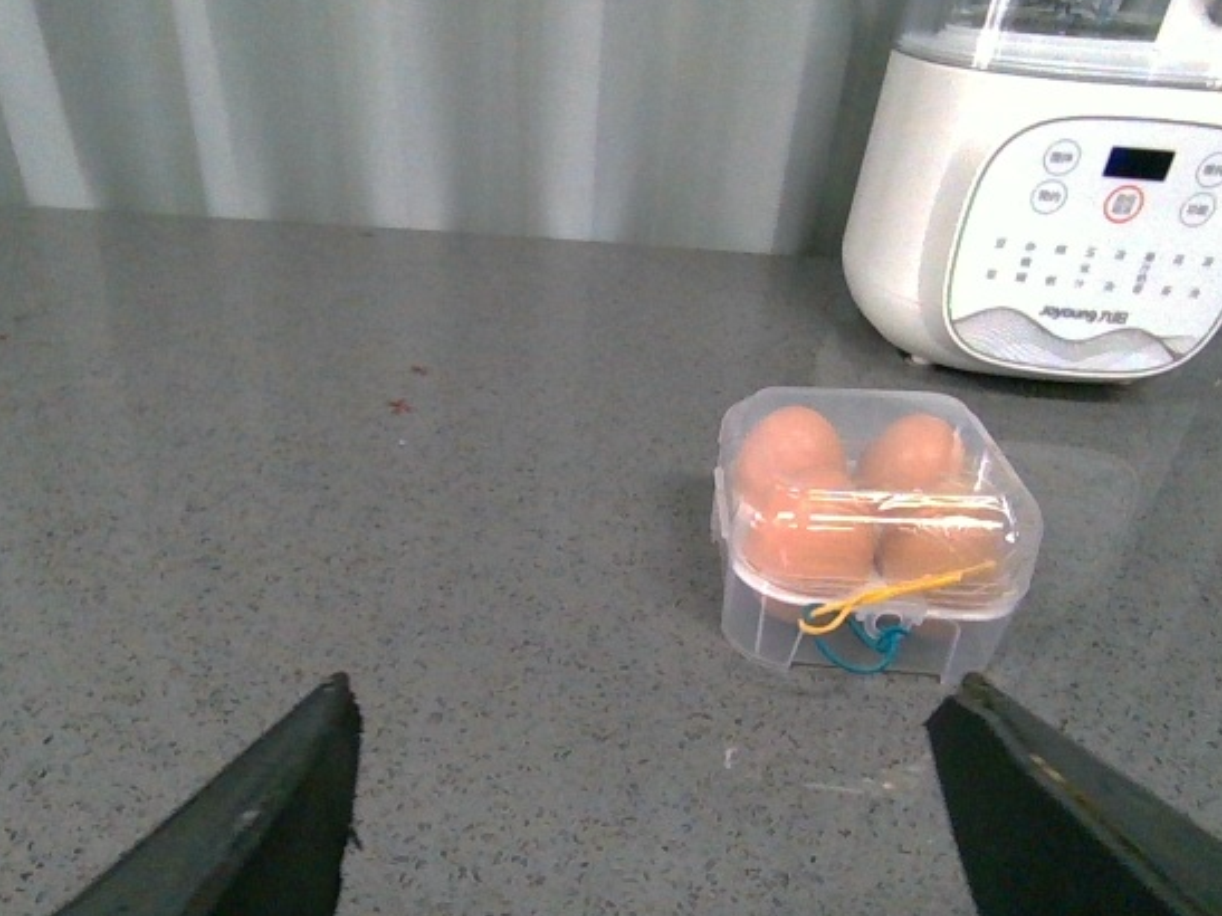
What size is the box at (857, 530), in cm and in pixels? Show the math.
Real span ≈ 10.3 cm
Opposite edges: (713, 517), (1038, 547)
Span in pixels = sqrt((1038 - 713)^2 + (547 - 517)^2) = 326 px
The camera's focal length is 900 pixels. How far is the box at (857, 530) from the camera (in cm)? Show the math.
Distance = focal length * real span / span in pixels = 900 * 10.3 / 326 = 28.4 cm
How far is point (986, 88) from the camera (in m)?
0.45
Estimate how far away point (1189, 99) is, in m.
0.42
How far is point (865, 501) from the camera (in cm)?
28.5
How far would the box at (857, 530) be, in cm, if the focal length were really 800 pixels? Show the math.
Distance = focal length * real span / span in pixels = 800 * 10.3 / 326 = 25.3 cm
